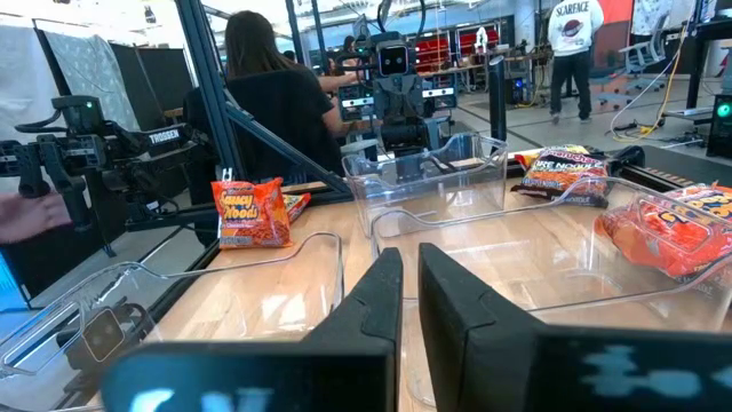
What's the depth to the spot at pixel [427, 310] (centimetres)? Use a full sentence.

The spot at pixel [427, 310] appears at a camera distance of 9 centimetres.

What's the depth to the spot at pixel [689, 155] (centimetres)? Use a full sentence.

Relative to the camera, the spot at pixel [689, 155] sits at a depth of 299 centimetres.

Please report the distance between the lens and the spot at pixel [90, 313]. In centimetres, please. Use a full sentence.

Looking through the camera, the spot at pixel [90, 313] is about 38 centimetres away.

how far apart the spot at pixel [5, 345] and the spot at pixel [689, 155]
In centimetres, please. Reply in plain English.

Straight-line distance, the spot at pixel [5, 345] to the spot at pixel [689, 155]: 401 centimetres.

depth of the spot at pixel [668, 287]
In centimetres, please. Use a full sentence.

The spot at pixel [668, 287] has a depth from the camera of 34 centimetres.

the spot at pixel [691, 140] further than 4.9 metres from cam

nope

